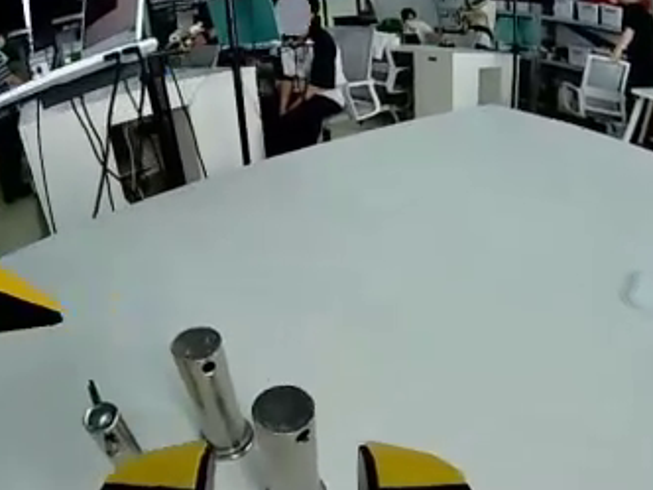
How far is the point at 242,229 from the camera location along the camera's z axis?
0.367 meters

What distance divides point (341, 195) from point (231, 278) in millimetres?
169

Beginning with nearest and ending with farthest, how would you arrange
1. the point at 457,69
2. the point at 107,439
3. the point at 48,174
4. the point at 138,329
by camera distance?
the point at 107,439
the point at 138,329
the point at 48,174
the point at 457,69

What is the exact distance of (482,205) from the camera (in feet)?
1.307

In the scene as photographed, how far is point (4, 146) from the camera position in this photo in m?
2.573

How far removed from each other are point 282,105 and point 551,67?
3.691 m

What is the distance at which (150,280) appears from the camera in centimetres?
29.8

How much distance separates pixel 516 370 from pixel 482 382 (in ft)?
0.077

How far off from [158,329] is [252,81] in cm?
193.5

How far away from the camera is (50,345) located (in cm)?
22.9

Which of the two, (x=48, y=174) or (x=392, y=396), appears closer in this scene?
(x=392, y=396)

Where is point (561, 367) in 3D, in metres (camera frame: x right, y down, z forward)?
(0.139, 0.067, 0.207)

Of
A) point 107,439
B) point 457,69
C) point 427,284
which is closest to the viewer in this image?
point 107,439

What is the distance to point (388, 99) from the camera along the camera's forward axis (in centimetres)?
361.4

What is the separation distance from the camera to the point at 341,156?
1.781ft

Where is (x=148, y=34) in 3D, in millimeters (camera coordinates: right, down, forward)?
(-211, -268, 439)

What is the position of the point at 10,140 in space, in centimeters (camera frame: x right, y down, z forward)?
(-250.5, -89.6, 258.7)

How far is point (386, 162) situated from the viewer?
20.23 inches

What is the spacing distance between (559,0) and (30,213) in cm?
592.4

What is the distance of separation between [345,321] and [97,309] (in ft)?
0.577

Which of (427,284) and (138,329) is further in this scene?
(427,284)

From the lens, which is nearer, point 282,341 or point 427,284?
point 282,341

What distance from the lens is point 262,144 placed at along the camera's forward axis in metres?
2.164
